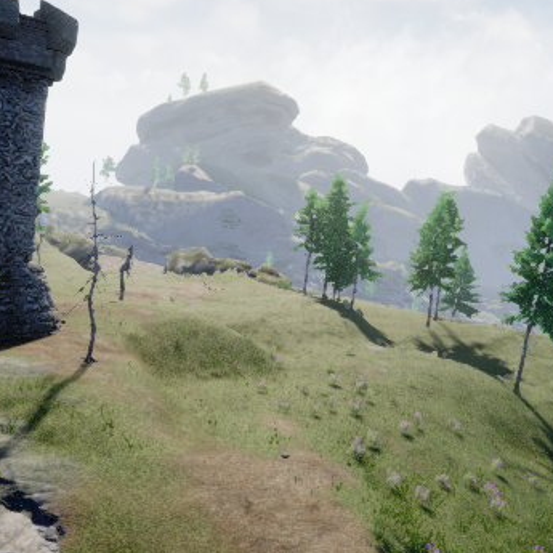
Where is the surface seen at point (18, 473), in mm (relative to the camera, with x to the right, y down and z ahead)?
(-7403, 5581, 16591)

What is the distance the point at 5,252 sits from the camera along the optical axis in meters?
26.0

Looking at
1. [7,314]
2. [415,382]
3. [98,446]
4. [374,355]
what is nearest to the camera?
[98,446]

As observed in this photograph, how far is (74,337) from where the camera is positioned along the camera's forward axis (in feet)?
86.6

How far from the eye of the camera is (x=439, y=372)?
1346 inches

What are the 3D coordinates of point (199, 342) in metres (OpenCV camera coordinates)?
(-4.14, 3.48, 30.03)

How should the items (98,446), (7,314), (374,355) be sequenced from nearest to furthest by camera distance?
(98,446), (7,314), (374,355)

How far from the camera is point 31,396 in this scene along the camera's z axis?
20222 millimetres

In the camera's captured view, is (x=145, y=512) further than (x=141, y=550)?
Yes

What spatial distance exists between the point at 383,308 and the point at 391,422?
32117 mm

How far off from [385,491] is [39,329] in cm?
1744

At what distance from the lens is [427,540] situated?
16837mm

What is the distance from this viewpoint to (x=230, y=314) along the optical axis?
129 ft

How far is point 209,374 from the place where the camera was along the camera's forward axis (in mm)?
27951

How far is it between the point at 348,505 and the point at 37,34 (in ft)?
78.4

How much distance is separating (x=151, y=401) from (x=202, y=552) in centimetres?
830

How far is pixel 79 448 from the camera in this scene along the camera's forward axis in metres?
18.1

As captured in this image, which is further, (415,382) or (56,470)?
(415,382)

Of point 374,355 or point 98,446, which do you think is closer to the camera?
point 98,446

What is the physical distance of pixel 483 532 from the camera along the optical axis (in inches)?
770

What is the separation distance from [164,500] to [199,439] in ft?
14.9

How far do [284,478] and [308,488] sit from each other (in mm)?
924

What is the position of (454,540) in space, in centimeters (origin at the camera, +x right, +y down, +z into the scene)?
(614, 881, 1832)
